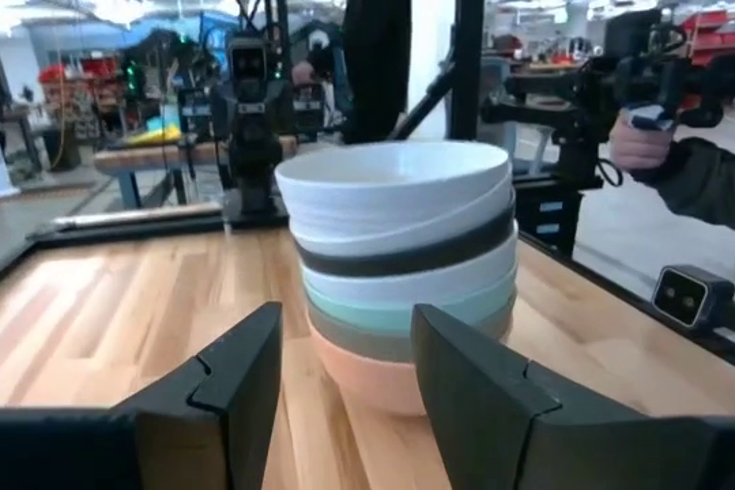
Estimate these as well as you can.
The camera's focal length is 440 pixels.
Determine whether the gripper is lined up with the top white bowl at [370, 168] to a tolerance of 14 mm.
no
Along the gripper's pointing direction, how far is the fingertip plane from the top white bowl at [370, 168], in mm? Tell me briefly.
Something like 259 mm.
